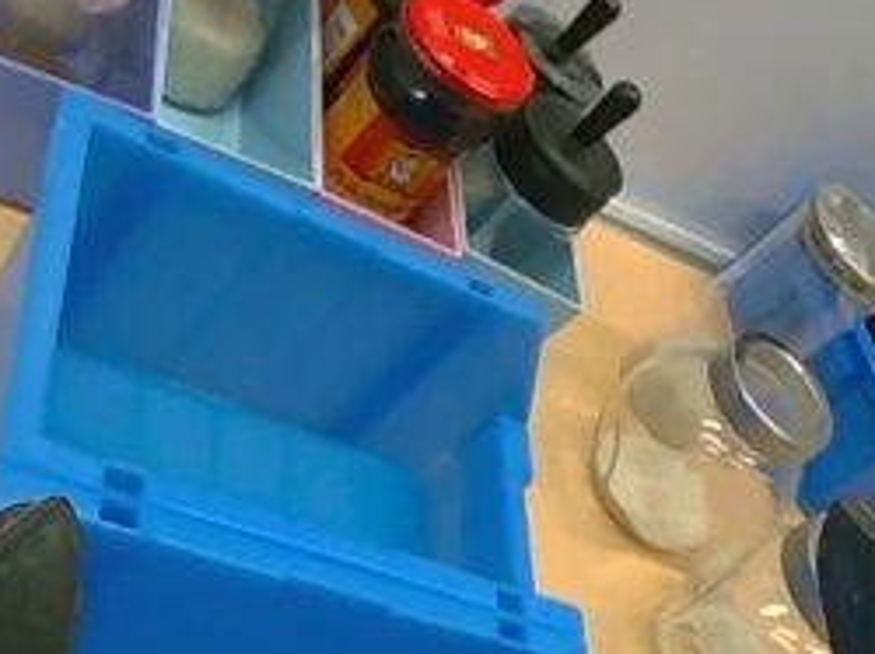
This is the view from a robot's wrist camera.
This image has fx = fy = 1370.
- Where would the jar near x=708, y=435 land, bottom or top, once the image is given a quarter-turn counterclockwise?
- top
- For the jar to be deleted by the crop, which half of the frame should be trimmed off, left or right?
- right
